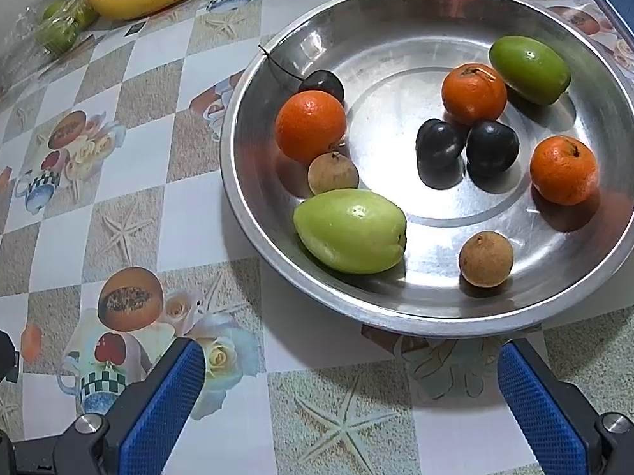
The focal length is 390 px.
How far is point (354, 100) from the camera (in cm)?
23.9
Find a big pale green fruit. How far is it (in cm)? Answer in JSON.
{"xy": [351, 229], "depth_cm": 16.8}
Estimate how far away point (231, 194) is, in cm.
18.6
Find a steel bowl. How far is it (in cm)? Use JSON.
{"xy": [390, 42], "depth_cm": 25.1}
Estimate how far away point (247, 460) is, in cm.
16.5
